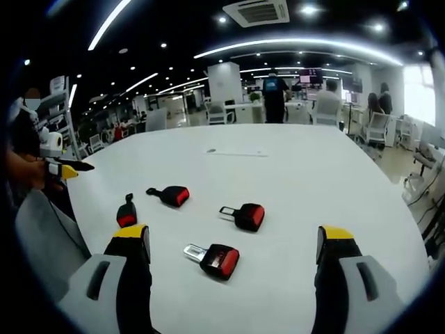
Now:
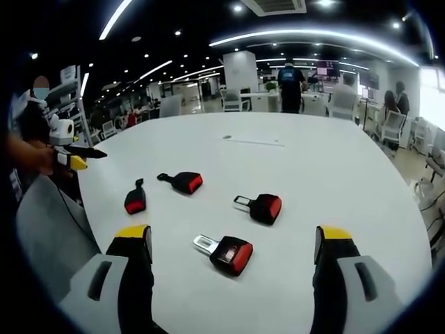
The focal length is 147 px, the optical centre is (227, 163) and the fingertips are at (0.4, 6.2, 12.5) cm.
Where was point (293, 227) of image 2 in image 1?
[277, 233]
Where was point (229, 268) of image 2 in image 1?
[218, 273]
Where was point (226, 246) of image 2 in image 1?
[214, 253]
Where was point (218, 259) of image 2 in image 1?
[207, 265]
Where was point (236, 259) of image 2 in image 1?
[223, 264]
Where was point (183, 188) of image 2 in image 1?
[172, 201]
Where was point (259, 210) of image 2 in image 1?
[242, 219]
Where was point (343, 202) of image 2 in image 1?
[327, 206]
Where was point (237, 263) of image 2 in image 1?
[225, 268]
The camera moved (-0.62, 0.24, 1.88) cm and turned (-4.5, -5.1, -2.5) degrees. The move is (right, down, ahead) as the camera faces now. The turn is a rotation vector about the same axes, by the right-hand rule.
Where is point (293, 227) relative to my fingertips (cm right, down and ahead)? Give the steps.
In image 1: (277, 233)
Lens distortion: too large to triangulate
Depth by eye ≈ 21.2 cm
Right of the camera ≈ 11.0 cm
Down from the camera ≈ 10.7 cm
Offset = (right, down, depth) − fingertips = (11.0, 10.7, 21.2) − (0.4, 6.2, 12.5) = (10.6, 4.5, 8.7) cm
Between the fingers? no
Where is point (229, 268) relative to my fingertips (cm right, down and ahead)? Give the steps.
In image 1: (218, 273)
Lens distortion: too large to triangulate
Depth by eye ≈ 15.3 cm
Right of the camera ≈ 0.3 cm
Down from the camera ≈ 13.5 cm
Offset = (right, down, depth) − fingertips = (0.3, 13.5, 15.3) − (0.4, 6.2, 12.5) = (-0.1, 7.3, 2.8) cm
Between the fingers? no
